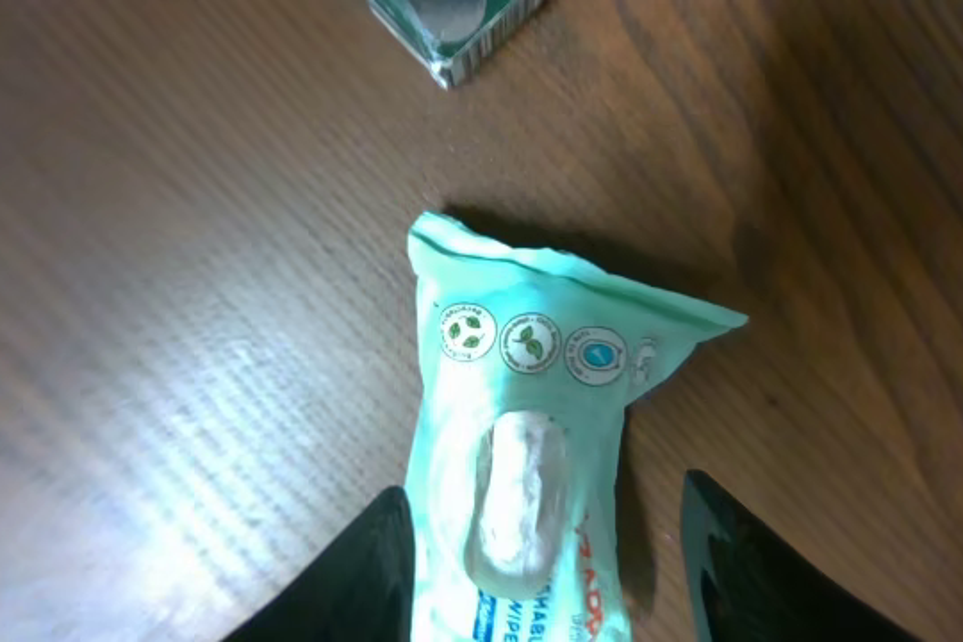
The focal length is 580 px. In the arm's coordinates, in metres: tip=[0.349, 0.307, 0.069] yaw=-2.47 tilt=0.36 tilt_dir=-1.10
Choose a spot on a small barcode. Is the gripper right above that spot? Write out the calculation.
Small barcode: pixel (478, 47)
Where the gripper would land: (520, 470)
Gap right in the picture ~ -0.010 m
Gap up in the picture ~ 0.097 m
Picture right, in the arm's axes = (cos(yaw), sin(yaw)) = (cos(-2.47), sin(-2.47)) = (-0.783, -0.622)
Picture up, in the arm's axes = (-sin(yaw), cos(yaw)) = (0.622, -0.783)
Move = gap right * picture right + gap up * picture up = -0.010 * (-0.783, -0.622) + 0.097 * (0.622, -0.783) = (0.068, -0.070) m
Goal = tip + move = (0.349, 0.307) + (0.068, -0.070) = (0.417, 0.237) m
Length of the move = sqrt(0.068**2 + (-0.070)**2) = 0.098 m
Lined up (within 0.02 m)? 0.098 >= 0.02, so no
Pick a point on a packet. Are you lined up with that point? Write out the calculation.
Packet: pixel (550, 337)
Where the gripper would land: (520, 470)
Gap right in the picture ~ 0.007 m
Gap up in the picture ~ 0.028 m
Picture right, in the arm's axes = (cos(yaw), sin(yaw)) = (cos(-2.47), sin(-2.47)) = (-0.783, -0.622)
Picture up, in the arm's axes = (-sin(yaw), cos(yaw)) = (0.622, -0.783)
Move = gap right * picture right + gap up * picture up = 0.007 * (-0.783, -0.622) + 0.028 * (0.622, -0.783) = (0.012, -0.026) m
Goal = tip + move = (0.349, 0.307) + (0.012, -0.026) = (0.361, 0.281) m
Length of the move = sqrt(0.012**2 + (-0.026)**2) = 0.029 m
Lined up (within 0.02 m)? 0.029 >= 0.02, so no
